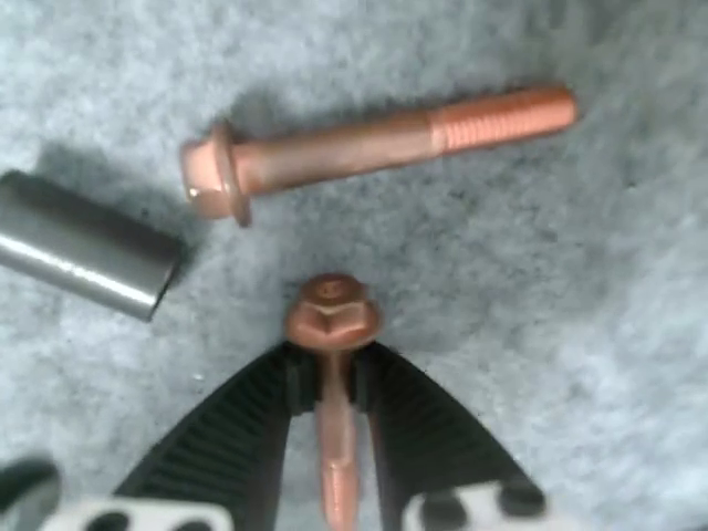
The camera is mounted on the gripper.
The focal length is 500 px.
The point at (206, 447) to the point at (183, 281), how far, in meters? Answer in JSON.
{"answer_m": 0.061}
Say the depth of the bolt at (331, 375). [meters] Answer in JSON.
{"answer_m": 0.122}
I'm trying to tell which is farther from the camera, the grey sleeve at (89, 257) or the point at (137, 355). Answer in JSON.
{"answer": "point at (137, 355)"}
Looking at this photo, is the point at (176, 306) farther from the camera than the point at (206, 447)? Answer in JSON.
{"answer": true}
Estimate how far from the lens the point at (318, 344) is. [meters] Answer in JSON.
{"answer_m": 0.116}
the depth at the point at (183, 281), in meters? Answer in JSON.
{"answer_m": 0.142}
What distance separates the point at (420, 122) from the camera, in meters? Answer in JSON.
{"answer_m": 0.114}
